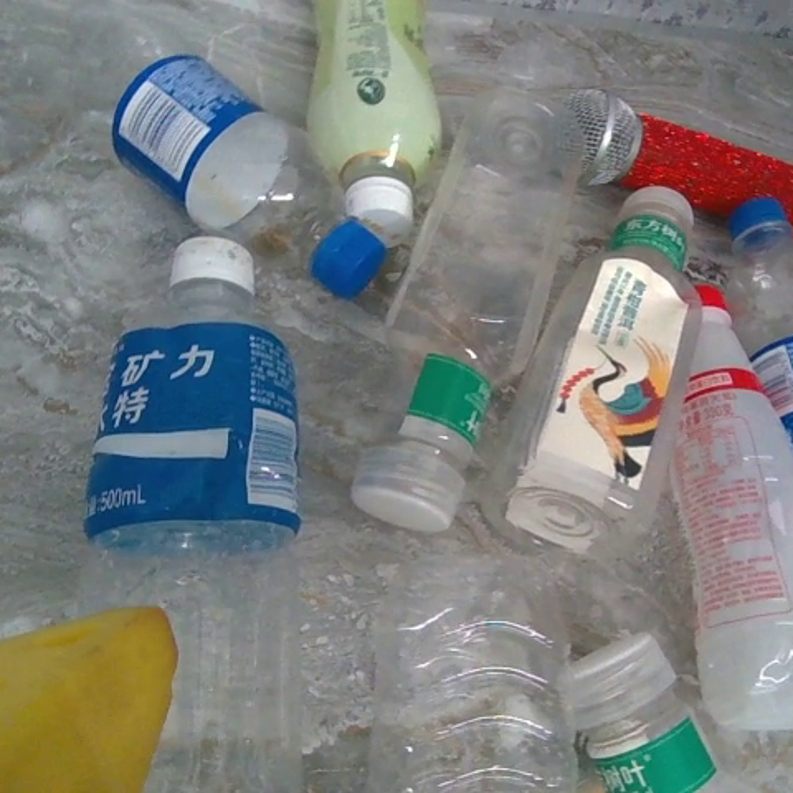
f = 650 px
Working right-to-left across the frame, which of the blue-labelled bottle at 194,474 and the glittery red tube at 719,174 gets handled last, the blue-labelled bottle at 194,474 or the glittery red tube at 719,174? the blue-labelled bottle
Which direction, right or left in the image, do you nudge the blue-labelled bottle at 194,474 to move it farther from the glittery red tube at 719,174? left
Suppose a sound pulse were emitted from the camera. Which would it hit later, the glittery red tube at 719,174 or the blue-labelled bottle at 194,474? the glittery red tube
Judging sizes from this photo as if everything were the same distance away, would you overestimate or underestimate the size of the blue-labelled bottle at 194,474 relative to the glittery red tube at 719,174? overestimate
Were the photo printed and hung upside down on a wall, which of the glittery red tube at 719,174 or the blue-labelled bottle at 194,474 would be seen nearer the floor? the glittery red tube
